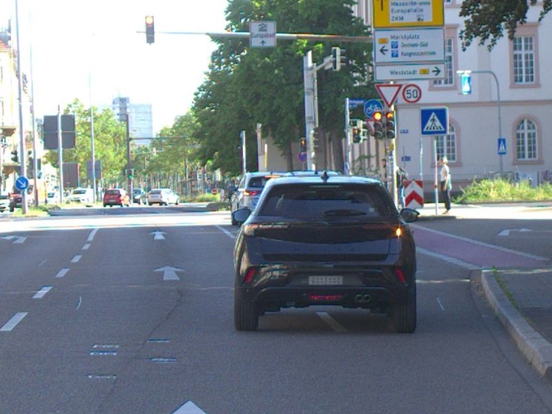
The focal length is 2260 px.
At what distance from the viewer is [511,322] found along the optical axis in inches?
925

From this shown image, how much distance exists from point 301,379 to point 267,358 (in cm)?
157

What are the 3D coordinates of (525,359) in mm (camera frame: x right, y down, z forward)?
(2064, 1255, 18893)

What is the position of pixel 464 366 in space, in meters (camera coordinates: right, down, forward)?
(1.52, 1.28, 18.28)

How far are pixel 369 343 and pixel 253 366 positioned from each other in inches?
106

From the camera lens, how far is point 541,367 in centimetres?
1834

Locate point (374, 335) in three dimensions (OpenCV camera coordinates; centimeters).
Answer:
(93, 121, 2152)

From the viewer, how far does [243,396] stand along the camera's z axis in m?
15.7

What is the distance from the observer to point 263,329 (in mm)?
21452

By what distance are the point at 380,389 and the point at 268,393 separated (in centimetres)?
92

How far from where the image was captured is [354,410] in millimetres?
15001

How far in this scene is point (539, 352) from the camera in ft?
64.6

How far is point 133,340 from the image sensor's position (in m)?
20.7

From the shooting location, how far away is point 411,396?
1581 centimetres

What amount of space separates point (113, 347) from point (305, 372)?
2.66 metres

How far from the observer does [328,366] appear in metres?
18.1

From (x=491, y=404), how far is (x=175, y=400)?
7.01 feet

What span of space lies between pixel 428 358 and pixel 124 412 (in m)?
5.01
